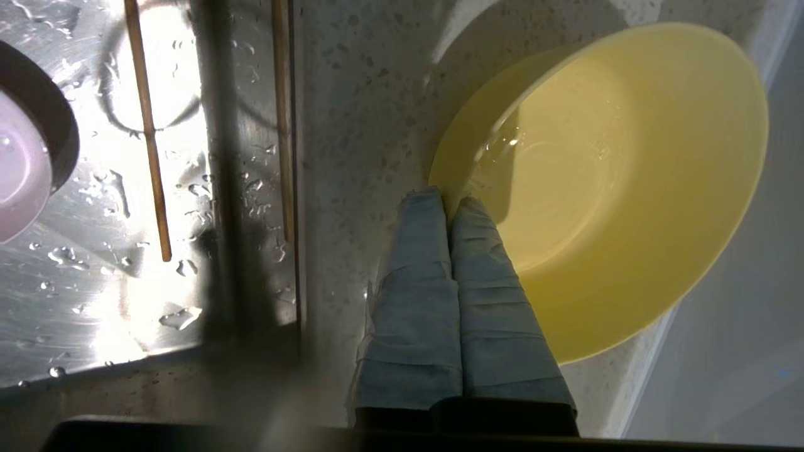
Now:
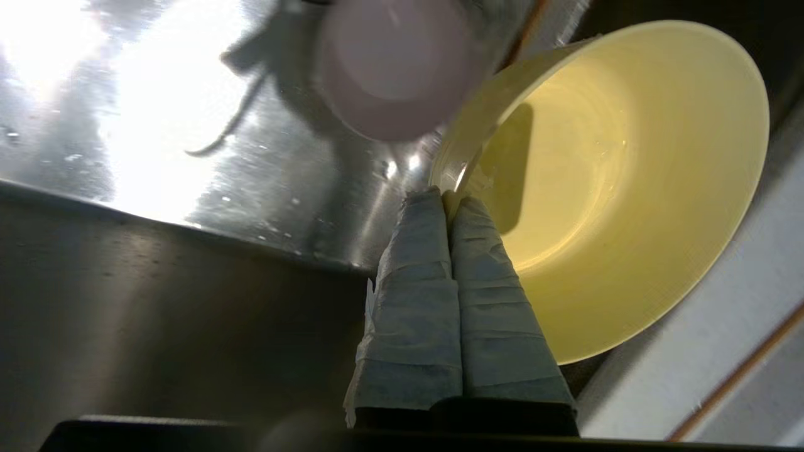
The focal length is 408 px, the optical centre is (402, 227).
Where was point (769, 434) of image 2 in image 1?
[599, 424]
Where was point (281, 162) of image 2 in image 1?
out of view
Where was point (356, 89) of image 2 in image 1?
out of view
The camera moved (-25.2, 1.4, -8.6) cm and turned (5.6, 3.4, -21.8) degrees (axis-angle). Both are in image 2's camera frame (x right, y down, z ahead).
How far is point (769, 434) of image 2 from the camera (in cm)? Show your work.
Same point in image 1: (599, 424)
Lens distortion: small
Without the rotation = (599, 424) rotated by (-5.6, -3.4, 21.8) degrees = (484, 529)
Parallax in x = 484 - 769 = -285 px
Pixels from centre = 484 - 402 = 82 px
Depth = (focal length * move right - pixels from centre * move ahead) / parallax = (408 * (-25.2) - 82 * (-8.6)) / (-285) = (-10281.6 - (-705.2)) / (-285) = -9576.4 / (-285) = 33.6 cm
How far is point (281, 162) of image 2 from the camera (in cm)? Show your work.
Same point in image 1: out of view, so can't triangulate
Depth by eye: about 34.4 cm
